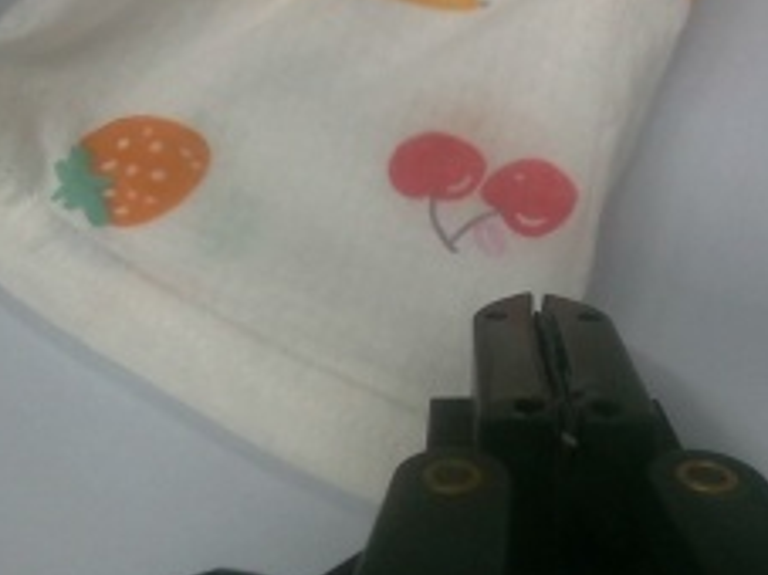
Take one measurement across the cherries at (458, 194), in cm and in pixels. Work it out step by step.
Real size ≈ 2.8 cm
Edge pixels: (390, 175), (559, 222)
Apparent size = √((559 - 390)² + (222 - 175)²) = 175 px
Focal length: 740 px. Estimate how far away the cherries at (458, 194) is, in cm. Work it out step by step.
Distance from the camera = focal length · real size / apparent size = 740 · 2.8 / 175 = 11.8 cm
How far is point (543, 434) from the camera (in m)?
0.076
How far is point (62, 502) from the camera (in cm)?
11.7
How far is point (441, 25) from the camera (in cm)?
13.2
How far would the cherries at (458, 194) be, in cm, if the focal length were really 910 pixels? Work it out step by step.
Distance from the camera = focal length · real size / apparent size = 910 · 2.8 / 175 = 14.6 cm
